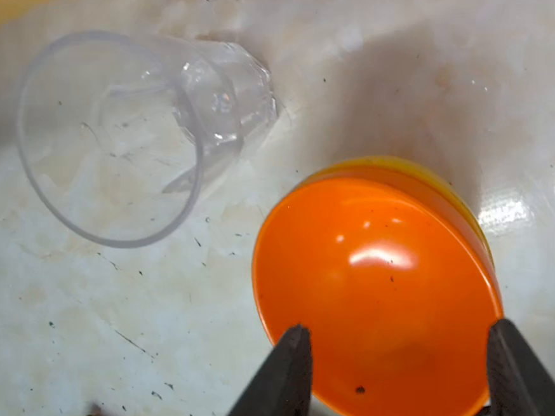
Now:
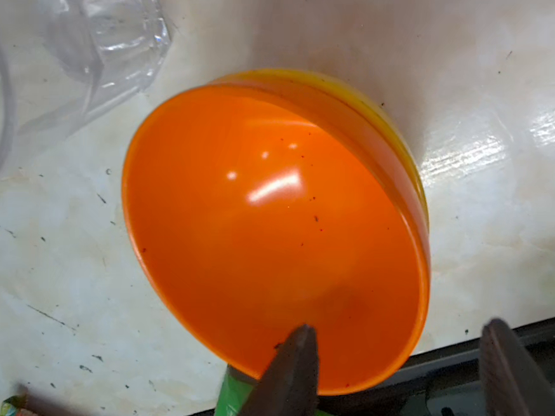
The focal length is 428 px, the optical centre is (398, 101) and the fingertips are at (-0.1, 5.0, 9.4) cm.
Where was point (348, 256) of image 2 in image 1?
[424, 314]
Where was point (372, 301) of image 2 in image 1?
[443, 357]
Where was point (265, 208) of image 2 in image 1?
[362, 269]
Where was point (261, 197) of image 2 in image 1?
[360, 260]
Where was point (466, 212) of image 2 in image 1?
[515, 283]
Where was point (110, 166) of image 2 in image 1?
[210, 215]
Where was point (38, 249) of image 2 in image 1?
[134, 282]
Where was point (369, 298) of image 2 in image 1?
[442, 352]
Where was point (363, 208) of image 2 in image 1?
[443, 275]
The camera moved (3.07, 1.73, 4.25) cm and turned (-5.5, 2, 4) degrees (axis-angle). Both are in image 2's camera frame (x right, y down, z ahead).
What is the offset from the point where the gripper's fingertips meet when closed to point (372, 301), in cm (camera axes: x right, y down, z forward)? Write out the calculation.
Match in image 1: (443, 357)
Lens distortion: small
With the camera's turn undone = (443, 357) rotated by (5.5, -2, -4) degrees = (441, 300)
Disparity in x = 441 - 372 = 69 px
Pixels from centre = 441 - 398 = 43 px
Depth = (focal length · move right - pixels from centre · move ahead) / disparity = (428 · 3.07 - 43 · 4.25) / 69 = (1313.96 - 182.75) / 69 = 1131.21 / 69 = 16.4 cm
Right of the camera ≈ -1.0 cm
Down from the camera ≈ 7.2 cm
Offset = (right, down, depth) - fingertips = (-1.0, 7.2, 16.4) - (-0.1, 5.0, 9.4) = (-0.9, 2.2, 7.0) cm
Is that point where the fingertips would close? no
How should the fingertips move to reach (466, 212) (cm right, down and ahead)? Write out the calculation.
Match in image 1: (515, 283)
Lens distortion: small
With the camera's turn undone = (515, 283) rotated by (5.5, -2, -4) degrees = (506, 227)
Disparity in x = 506 - 466 = 40 px
Pixels from centre = 506 - 398 = 108 px
Depth = (focal length · move right - pixels from centre · move ahead) / disparity = (428 · 3.07 - 108 · 4.25) / 40 = (1313.96 - 459) / 40 = 854.96 / 40 = 21.4 cm
Right of the camera ≈ 3.4 cm
Down from the camera ≈ 5.2 cm
Offset = (right, down, depth) - fingertips = (3.4, 5.2, 21.4) - (-0.1, 5.0, 9.4) = (3.5, 0.2, 12.0) cm
Is that point where the fingertips would close? no
